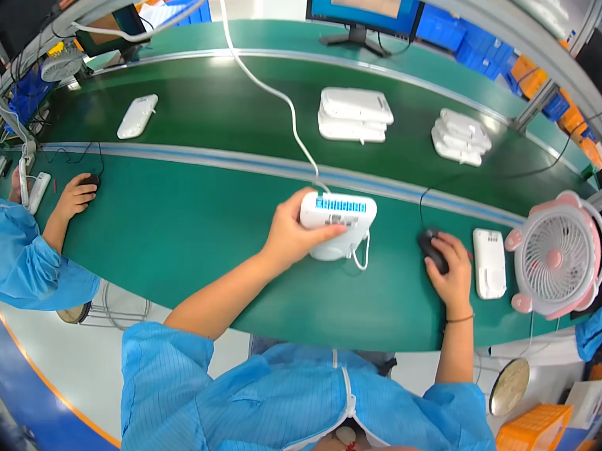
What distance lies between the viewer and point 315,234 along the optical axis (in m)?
0.301

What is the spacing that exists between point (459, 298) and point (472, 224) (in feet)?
0.636

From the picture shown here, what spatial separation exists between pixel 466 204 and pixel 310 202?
1.283 ft

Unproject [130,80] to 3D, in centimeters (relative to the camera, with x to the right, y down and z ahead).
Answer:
(-74.1, -61.0, 69.4)

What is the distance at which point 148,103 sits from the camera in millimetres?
535

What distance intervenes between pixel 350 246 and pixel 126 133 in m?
0.641

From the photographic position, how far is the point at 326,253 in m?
0.381

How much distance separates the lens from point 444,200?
0.440 m

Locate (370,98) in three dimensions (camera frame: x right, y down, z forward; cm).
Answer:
(15.3, -28.2, 46.5)

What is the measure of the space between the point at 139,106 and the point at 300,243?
63.8 centimetres

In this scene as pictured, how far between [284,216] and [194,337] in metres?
0.214

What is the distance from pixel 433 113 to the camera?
584 mm

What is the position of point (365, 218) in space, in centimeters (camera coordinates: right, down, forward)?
(8.0, -0.9, 29.5)

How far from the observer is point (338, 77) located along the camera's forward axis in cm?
83.5

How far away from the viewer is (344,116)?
17.72 inches

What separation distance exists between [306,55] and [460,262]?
775 millimetres

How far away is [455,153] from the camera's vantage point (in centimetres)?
50.4

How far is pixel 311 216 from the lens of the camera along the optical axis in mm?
297
